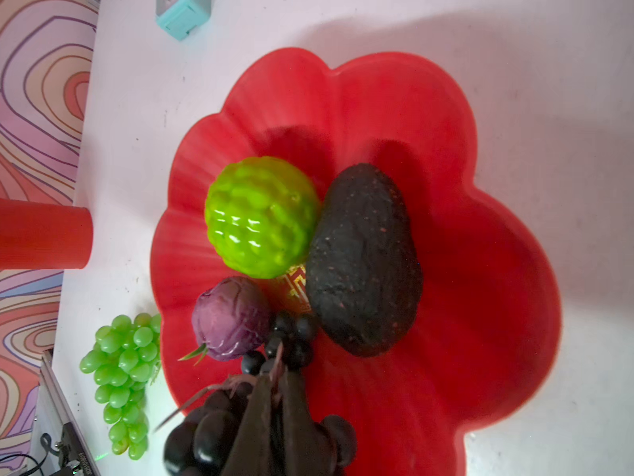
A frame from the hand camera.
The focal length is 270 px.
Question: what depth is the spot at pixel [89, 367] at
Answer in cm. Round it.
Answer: Approx. 25 centimetres.

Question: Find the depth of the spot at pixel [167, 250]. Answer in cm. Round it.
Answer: Approx. 24 centimetres.

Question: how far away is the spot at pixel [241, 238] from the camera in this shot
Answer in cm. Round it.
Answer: Approx. 16 centimetres.

